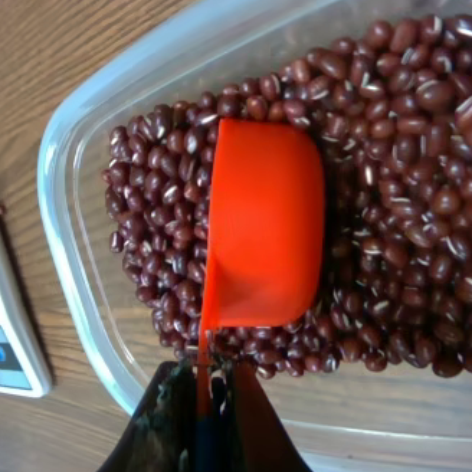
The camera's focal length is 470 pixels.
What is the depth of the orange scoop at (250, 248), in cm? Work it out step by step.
Actual span ≈ 3.0 cm
Edges: (209, 246), (321, 254)
Span in the image = √((321 − 209)² + (254 − 246)²) = 112 px
Distance from the camera = focal length × actual span / span in the image = 470 × 3.0 / 112 = 12.6 cm
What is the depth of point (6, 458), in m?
0.445
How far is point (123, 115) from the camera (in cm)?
14.3
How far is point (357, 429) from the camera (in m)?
0.191
